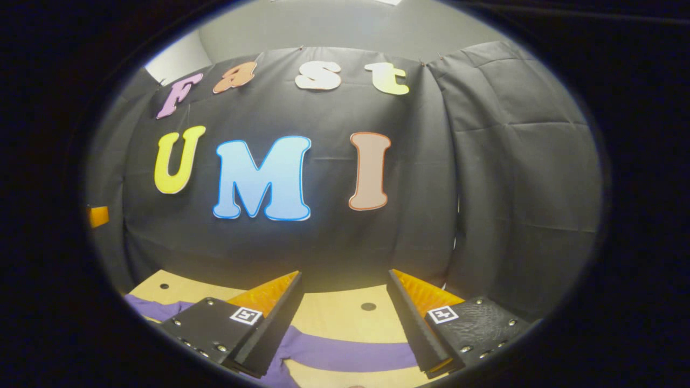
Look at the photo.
The image puts point (450, 174) at a depth of 0.65 metres.
The range from the camera to point (255, 230) is 0.55 metres.
Subtracting the depth of point (338, 202) from that of point (420, 124) gives 0.10 metres.
In the real scene, point (450, 174) and point (349, 218) are separated by 0.49 metres, point to point.
